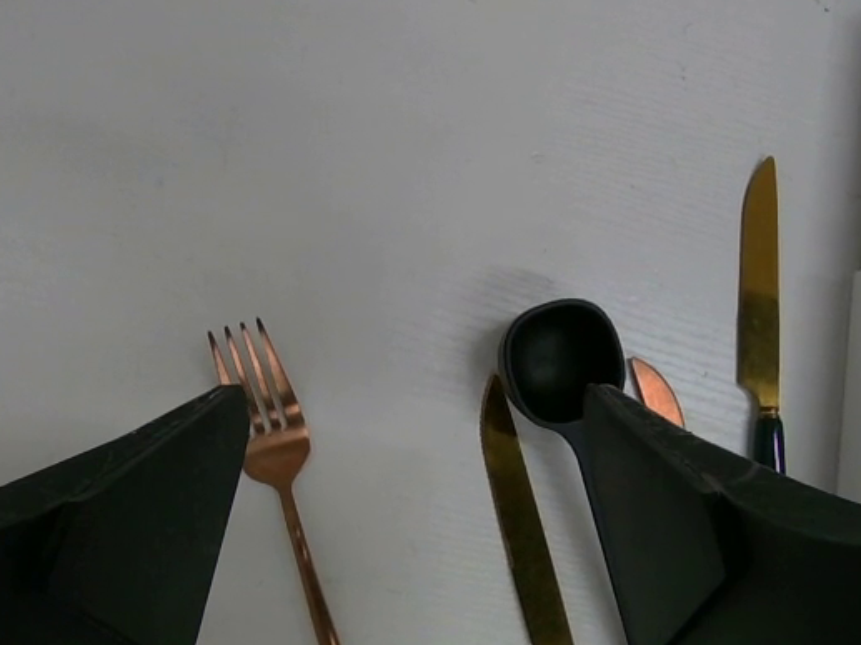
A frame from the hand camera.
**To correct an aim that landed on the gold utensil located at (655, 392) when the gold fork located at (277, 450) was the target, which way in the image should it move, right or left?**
Left.

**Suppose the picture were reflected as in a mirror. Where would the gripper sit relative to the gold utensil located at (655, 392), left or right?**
Right.

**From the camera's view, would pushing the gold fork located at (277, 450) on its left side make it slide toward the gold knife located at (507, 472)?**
Yes.

